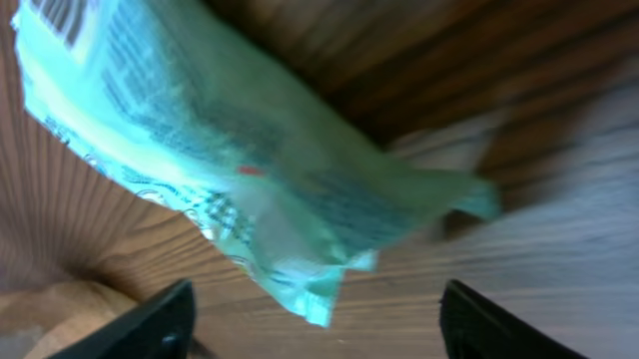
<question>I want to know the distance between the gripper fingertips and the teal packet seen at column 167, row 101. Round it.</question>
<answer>0.07 m</answer>
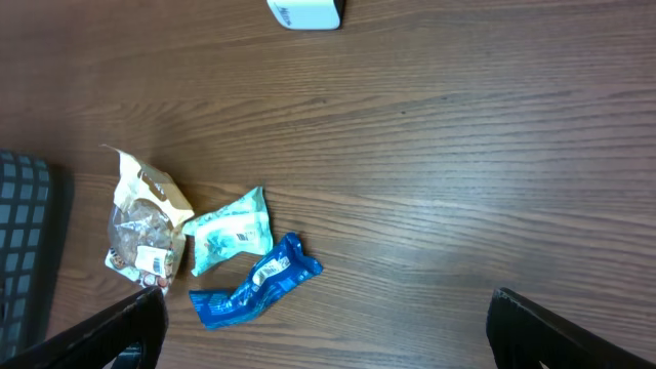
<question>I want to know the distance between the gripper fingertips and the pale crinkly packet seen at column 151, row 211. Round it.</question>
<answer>0.42 m</answer>
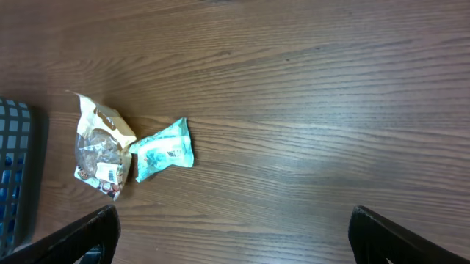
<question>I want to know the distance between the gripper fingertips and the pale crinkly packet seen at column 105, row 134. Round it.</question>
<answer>0.42 m</answer>
